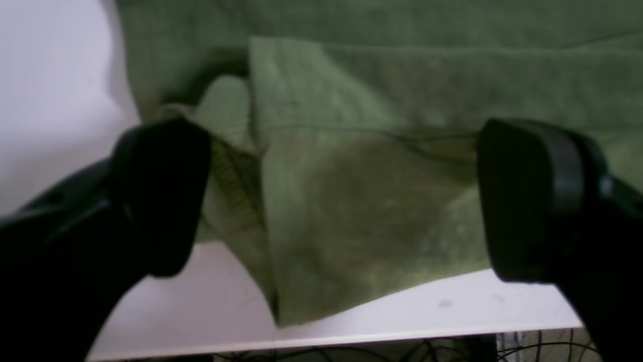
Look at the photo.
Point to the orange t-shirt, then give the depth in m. No orange t-shirt in view, so I can't say.
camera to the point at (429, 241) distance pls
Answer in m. 0.113 m.
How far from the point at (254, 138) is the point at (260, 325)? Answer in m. 0.080 m.
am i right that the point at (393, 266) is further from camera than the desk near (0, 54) No.
